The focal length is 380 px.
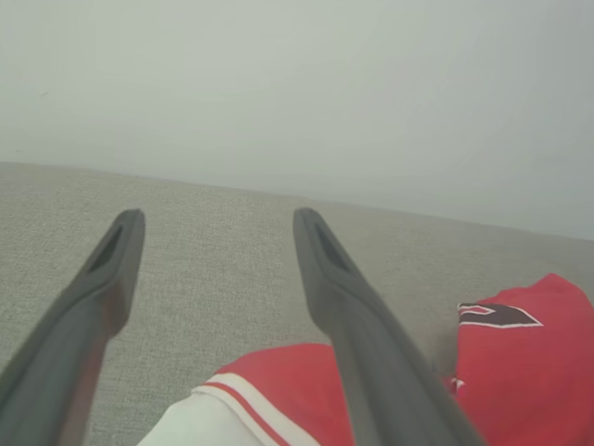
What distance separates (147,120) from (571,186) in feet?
2.439

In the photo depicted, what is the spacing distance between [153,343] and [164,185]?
0.800ft

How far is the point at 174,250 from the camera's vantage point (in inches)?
13.08

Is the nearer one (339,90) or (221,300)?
(221,300)

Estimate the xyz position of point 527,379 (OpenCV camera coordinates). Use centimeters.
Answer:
(12.0, 8.2, 22.2)

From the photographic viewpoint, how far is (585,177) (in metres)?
0.727

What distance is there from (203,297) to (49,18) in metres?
0.488

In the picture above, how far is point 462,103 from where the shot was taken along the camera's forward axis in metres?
0.625

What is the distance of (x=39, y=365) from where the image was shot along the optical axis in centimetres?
5.7

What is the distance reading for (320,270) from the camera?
0.085 metres

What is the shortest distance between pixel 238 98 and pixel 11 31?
0.354m

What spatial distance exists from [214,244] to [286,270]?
72mm

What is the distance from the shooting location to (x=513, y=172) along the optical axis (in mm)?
704

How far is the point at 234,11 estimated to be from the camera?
0.507m

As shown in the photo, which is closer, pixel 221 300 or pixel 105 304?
pixel 105 304

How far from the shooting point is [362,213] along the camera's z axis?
0.483 metres

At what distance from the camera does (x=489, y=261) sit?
0.445 m

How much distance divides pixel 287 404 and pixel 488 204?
0.649 meters

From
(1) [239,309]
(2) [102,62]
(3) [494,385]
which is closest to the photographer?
(3) [494,385]

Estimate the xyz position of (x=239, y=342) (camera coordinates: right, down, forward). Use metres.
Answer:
(-0.040, 0.082, 0.265)

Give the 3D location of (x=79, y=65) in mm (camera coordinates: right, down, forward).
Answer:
(-328, -239, 511)

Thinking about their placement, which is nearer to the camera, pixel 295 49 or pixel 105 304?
pixel 105 304

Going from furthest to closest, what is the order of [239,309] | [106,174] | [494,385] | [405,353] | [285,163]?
[285,163] → [106,174] → [239,309] → [494,385] → [405,353]
